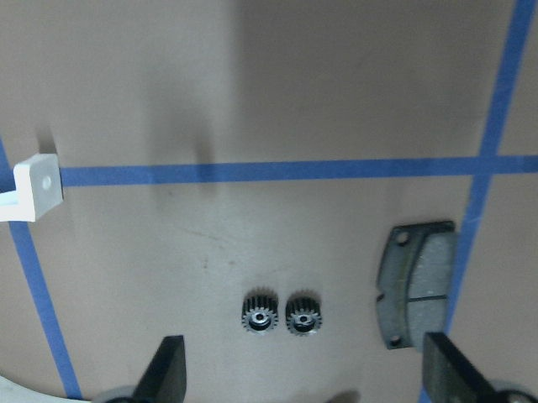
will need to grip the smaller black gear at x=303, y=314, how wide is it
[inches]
0.8
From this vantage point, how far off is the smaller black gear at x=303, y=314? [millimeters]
225
